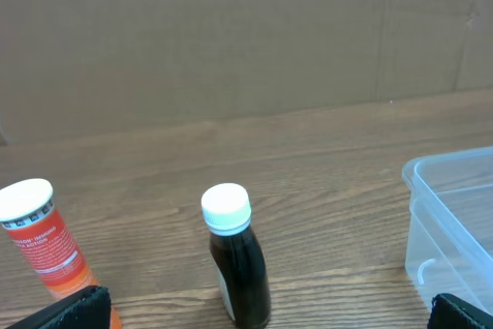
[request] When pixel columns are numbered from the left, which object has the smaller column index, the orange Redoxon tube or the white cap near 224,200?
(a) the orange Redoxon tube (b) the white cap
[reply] a
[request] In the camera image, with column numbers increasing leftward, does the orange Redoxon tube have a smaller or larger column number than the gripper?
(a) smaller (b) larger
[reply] b
